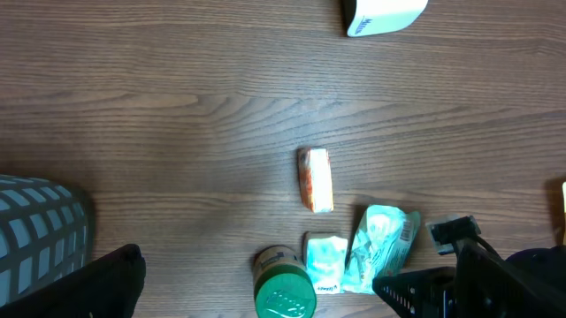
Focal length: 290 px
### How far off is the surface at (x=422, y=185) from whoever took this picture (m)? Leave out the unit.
0.402

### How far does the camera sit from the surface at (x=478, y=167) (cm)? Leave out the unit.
41.2

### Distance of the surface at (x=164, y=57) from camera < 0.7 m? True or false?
true

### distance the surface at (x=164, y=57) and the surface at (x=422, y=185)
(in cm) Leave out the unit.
38.1

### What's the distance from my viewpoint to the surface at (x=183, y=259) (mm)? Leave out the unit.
367

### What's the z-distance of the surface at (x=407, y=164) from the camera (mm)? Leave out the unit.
398

